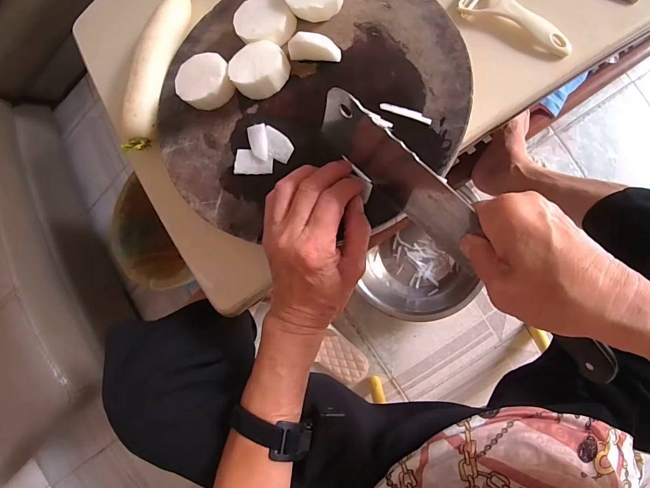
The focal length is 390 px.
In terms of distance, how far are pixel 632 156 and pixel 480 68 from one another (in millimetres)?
667

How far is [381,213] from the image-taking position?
0.32 meters

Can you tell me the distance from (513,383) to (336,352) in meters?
0.44

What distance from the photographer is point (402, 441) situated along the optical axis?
0.39 m

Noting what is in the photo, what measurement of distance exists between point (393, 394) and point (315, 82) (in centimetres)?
68.1

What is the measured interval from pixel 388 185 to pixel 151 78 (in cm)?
28.5

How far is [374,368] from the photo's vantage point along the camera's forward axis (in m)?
0.81

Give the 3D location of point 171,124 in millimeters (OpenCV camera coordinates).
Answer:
(-159, -128, 371)

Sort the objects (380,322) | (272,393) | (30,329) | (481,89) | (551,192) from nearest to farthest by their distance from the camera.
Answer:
1. (272,393)
2. (481,89)
3. (551,192)
4. (30,329)
5. (380,322)

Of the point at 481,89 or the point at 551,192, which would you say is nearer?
the point at 481,89

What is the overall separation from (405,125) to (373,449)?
1.086 feet

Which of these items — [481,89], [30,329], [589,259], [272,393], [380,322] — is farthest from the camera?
[380,322]

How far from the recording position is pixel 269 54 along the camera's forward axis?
31.3 cm

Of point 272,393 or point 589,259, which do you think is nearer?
point 589,259

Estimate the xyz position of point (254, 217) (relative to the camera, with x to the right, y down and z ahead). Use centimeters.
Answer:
(-6.3, -2.4, 34.3)

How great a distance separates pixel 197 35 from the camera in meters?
0.37

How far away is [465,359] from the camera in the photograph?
2.526 feet

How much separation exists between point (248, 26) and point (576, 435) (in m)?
0.51

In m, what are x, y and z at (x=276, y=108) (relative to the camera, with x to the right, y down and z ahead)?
(-0.045, -0.126, 0.346)

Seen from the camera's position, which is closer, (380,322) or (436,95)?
(436,95)

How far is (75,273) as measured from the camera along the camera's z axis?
0.78 metres

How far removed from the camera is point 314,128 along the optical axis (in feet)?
1.09

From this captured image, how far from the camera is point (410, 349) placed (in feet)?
2.62
